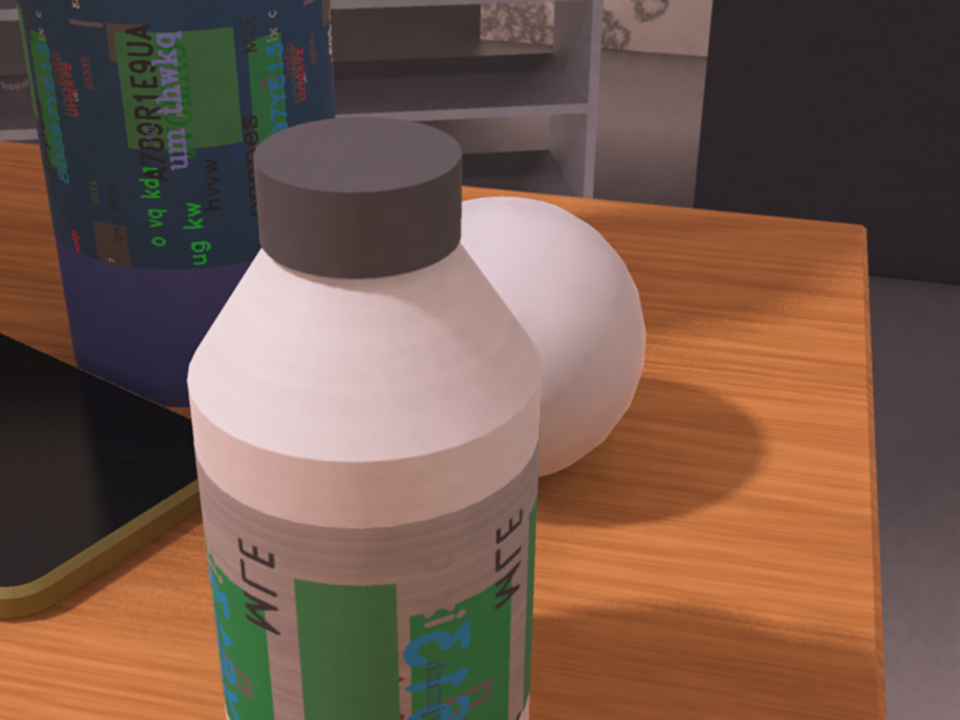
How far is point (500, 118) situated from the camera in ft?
7.855

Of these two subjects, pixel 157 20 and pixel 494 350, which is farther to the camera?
pixel 157 20

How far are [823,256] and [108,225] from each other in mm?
228

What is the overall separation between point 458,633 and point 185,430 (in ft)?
0.453

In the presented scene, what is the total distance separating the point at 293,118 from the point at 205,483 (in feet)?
0.471

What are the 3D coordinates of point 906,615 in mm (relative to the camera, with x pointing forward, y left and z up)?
(1238, -393, -235)

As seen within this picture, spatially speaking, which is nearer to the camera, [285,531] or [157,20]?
[285,531]

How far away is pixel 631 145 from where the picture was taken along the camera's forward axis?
2.283m

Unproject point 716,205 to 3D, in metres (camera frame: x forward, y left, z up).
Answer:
(1.852, -0.326, 0.213)

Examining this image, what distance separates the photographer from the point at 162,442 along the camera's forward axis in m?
0.321

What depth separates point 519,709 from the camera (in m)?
0.233

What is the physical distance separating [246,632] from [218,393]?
0.041 meters

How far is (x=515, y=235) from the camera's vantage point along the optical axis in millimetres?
290

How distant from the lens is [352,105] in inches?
62.87

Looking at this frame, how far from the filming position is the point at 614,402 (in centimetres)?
29.8

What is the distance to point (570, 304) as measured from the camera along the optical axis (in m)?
0.286
